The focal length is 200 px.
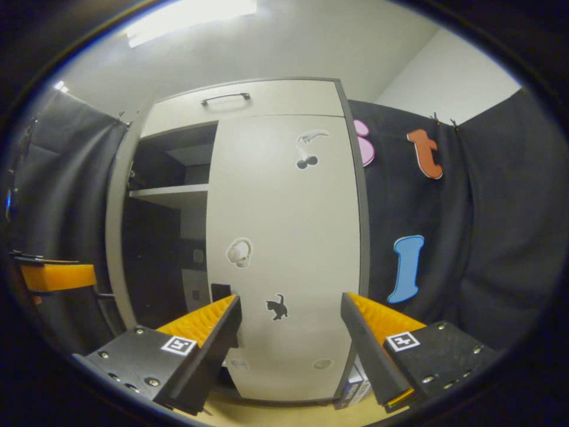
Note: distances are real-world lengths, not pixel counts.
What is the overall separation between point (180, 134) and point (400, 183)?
72.2 centimetres

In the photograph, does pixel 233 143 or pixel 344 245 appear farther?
pixel 233 143

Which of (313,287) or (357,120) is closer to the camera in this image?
(313,287)

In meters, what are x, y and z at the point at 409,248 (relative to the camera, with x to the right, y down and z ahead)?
(0.448, 0.139, 0.571)

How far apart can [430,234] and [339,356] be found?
0.59 metres

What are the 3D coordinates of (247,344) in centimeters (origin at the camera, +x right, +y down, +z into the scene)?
(-6.8, 26.1, 25.9)

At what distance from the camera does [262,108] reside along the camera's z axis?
1.157ft

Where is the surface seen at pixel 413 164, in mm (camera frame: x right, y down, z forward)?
(508, -224, 609)

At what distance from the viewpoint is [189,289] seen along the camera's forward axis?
59.6cm

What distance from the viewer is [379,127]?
0.66 meters

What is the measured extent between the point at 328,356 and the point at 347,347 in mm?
40

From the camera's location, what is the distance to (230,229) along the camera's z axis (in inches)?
11.47

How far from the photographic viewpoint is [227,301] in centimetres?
13.4

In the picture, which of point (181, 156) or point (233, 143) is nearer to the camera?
point (233, 143)

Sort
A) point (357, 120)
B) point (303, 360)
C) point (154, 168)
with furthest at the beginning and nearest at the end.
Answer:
point (357, 120), point (154, 168), point (303, 360)

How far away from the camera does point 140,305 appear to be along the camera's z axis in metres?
0.32

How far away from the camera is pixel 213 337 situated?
8.2 centimetres

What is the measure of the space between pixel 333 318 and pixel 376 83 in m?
2.38

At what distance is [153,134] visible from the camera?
14.30 inches

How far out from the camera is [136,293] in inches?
12.64

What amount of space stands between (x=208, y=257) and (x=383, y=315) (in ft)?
0.87

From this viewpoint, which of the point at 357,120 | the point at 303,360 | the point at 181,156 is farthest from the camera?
the point at 357,120

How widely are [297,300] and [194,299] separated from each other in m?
0.53
